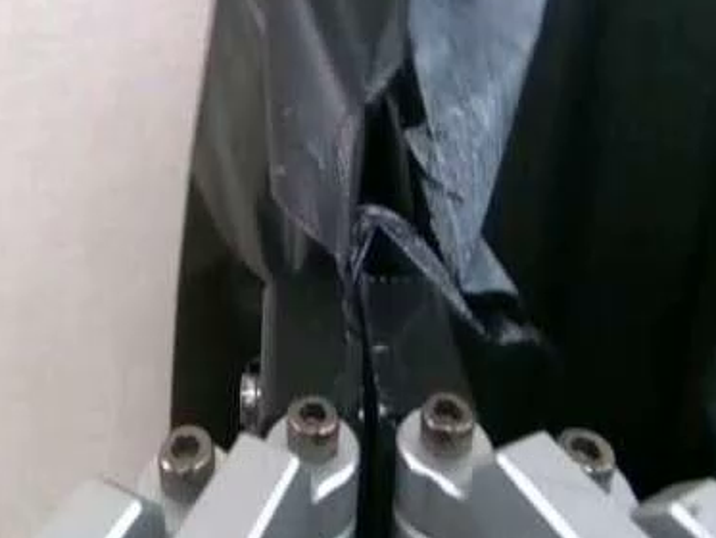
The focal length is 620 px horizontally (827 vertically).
Operator: Say the depth of point (12,316).
Robot: 25.5 cm
Operator: Length of the straight line joining point (8,143) and point (283,312)?
Robot: 17.2 cm
Operator: What's farther from the viewpoint: point (166,104) or point (283,312)?
Robot: point (166,104)
Operator: What's the 3D distance point (12,316) to point (166,104)?
Robot: 9.9 cm
